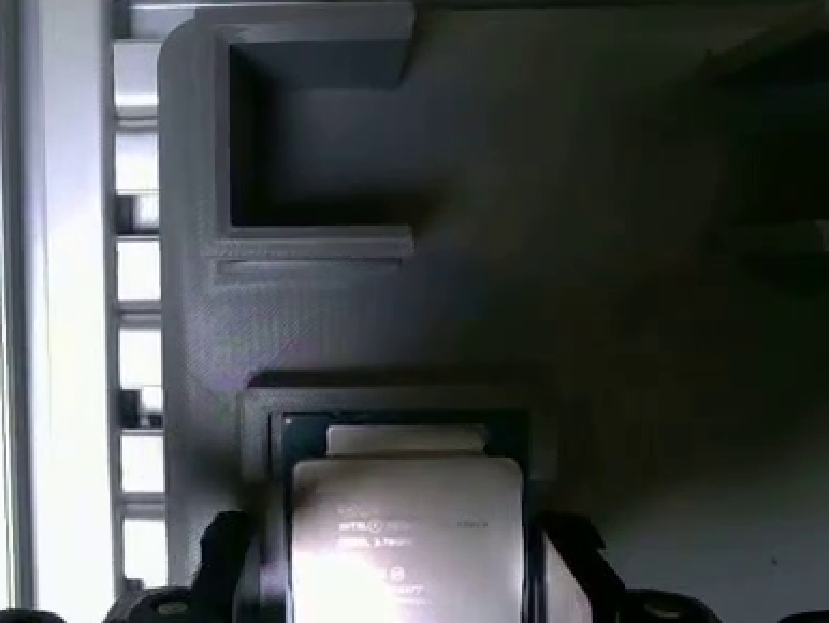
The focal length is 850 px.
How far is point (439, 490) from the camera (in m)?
0.150
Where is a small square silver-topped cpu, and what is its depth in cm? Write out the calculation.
Pixel: (409, 544)
Edges: (291, 557), (522, 557)
Size in the image = 522 − 291 = 231 px
True size ≈ 4.1 cm
Depth = focal length × true size ÷ size in the image = 850 × 4.1 ÷ 231 = 15.1 cm
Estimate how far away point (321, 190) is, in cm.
16.2
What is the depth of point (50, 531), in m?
0.176
